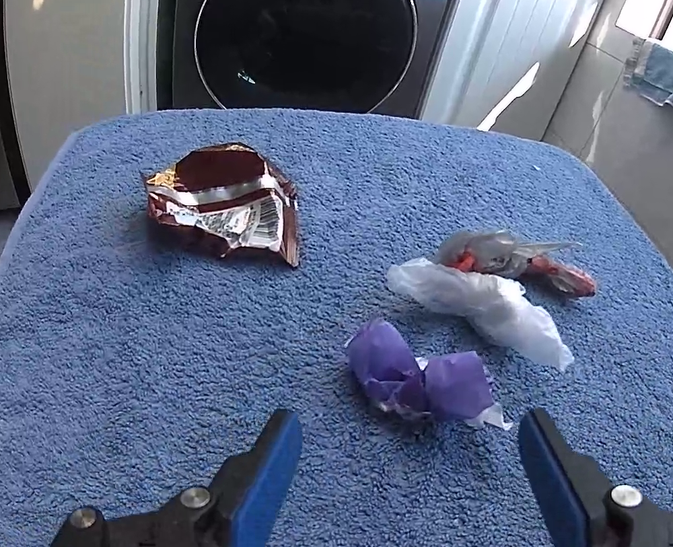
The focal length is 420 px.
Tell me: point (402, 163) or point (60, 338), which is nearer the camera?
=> point (60, 338)
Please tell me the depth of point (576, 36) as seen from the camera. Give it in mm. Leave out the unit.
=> 837
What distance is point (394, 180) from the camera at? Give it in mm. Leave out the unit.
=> 324
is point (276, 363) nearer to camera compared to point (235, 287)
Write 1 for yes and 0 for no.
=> 1
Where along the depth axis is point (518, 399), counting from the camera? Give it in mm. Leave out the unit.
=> 195
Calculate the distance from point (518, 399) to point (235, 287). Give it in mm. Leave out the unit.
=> 166
